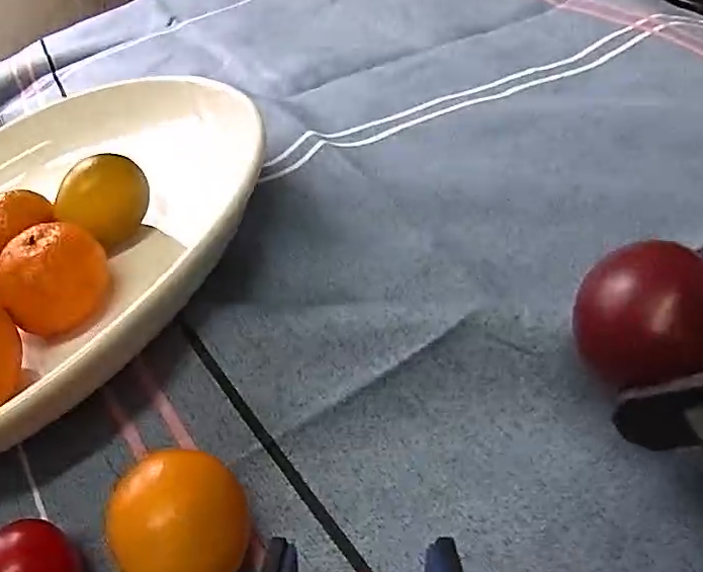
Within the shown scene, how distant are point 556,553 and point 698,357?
0.185 feet

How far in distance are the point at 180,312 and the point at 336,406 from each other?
0.228 feet

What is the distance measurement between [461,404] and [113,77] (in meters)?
0.402

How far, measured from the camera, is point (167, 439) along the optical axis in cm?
17.8

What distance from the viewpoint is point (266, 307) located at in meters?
0.205

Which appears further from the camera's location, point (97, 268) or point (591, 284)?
point (97, 268)

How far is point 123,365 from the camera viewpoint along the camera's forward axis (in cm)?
18.2

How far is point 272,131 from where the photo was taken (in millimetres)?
307

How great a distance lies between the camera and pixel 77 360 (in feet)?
0.521

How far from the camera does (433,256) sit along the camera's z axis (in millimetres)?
218

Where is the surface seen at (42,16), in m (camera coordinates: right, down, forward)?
(-0.544, -0.510, 0.953)

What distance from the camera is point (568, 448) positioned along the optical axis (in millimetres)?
151

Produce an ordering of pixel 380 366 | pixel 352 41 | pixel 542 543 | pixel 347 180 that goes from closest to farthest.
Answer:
pixel 542 543 < pixel 380 366 < pixel 347 180 < pixel 352 41

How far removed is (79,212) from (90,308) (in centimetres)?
4.3

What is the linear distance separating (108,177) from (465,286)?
0.143 metres

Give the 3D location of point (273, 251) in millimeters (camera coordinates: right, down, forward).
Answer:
(-29, -13, 234)

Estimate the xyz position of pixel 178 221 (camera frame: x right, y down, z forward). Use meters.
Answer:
(-0.071, -0.028, 0.250)

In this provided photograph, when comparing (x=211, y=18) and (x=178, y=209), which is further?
(x=211, y=18)

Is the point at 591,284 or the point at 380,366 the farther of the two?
the point at 380,366

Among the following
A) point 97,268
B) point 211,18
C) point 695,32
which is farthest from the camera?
point 211,18

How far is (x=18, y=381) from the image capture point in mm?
189

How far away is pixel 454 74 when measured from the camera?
331mm

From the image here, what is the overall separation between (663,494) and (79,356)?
15.9 centimetres
